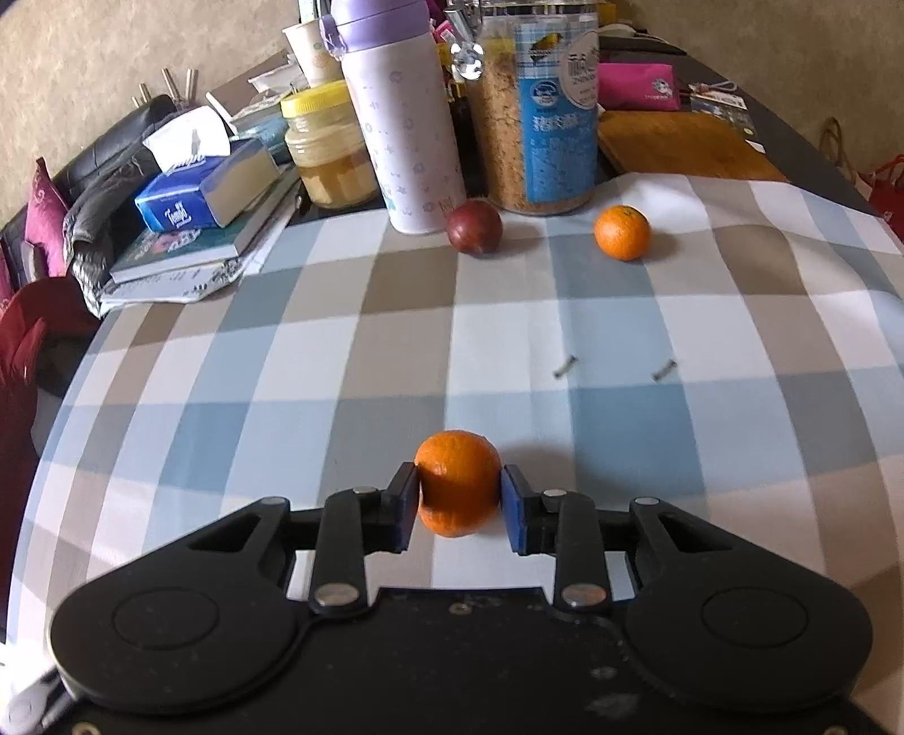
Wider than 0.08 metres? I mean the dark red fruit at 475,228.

no

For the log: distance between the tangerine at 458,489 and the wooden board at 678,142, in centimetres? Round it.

38 centimetres

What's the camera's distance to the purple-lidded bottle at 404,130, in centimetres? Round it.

24 centimetres

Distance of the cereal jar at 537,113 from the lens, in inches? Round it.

9 inches

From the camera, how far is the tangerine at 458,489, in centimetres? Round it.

13 centimetres

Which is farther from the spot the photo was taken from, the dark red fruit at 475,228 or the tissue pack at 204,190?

the tissue pack

